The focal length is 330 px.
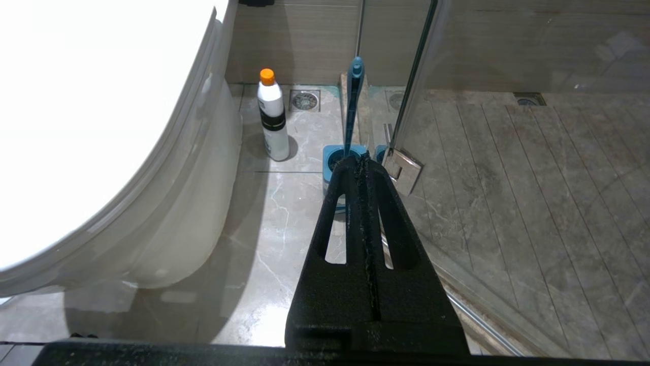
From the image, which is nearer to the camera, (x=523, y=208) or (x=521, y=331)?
(x=523, y=208)

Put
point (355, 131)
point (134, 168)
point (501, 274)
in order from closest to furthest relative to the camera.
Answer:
point (134, 168) → point (501, 274) → point (355, 131)

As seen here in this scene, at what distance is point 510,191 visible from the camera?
0.447 meters

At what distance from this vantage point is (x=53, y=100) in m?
0.454

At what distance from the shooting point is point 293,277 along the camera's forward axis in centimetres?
76.8

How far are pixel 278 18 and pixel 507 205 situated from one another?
79.1 cm

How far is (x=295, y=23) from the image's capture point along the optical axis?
94.4 centimetres

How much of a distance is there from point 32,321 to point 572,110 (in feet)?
3.375

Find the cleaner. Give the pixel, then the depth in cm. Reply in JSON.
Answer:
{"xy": [272, 120], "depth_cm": 80.5}

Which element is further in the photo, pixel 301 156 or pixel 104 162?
pixel 301 156

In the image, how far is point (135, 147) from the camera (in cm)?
41.2

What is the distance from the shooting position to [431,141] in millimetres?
483

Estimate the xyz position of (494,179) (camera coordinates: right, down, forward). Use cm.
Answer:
(23.1, -0.6, 45.3)

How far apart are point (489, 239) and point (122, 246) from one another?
0.552 meters

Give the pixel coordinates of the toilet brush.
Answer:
(353, 106)

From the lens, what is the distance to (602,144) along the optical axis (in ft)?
1.096

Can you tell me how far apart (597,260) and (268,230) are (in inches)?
25.55

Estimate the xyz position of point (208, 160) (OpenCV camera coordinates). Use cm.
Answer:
(-28.3, -5.6, 77.8)

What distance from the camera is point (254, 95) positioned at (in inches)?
42.83
